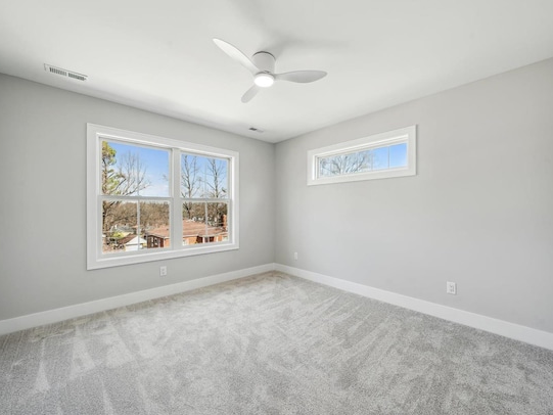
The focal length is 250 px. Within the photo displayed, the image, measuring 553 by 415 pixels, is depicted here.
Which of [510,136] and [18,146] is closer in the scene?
[510,136]

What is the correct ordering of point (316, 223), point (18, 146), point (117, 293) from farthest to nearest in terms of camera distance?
point (316, 223) > point (117, 293) > point (18, 146)

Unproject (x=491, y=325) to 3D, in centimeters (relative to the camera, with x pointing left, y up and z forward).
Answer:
(-212, -116, 229)

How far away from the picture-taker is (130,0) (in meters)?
1.66

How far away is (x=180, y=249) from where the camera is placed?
12.3 ft

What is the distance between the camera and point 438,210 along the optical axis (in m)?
2.70

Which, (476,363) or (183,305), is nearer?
(476,363)

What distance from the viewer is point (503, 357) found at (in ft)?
6.26

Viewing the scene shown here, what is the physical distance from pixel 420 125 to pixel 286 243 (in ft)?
9.47

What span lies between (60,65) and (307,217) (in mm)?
3475

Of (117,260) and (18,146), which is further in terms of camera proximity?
(117,260)

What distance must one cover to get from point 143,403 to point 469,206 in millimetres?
3251

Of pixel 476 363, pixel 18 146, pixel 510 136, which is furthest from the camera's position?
pixel 18 146

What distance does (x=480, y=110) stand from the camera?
2.40m

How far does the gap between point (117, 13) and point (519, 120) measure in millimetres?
3440

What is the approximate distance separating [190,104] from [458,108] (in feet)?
10.3

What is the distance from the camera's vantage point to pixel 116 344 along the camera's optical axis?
7.51 ft

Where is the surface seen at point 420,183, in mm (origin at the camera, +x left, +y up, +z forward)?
(-1732, 285, 2848)

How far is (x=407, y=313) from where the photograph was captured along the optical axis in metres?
2.77

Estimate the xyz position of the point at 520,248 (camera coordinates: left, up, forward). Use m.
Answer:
(-2.28, -0.39, 2.16)

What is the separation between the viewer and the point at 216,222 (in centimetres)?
427

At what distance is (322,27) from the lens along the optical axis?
1818 mm

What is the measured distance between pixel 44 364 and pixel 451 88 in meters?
4.57
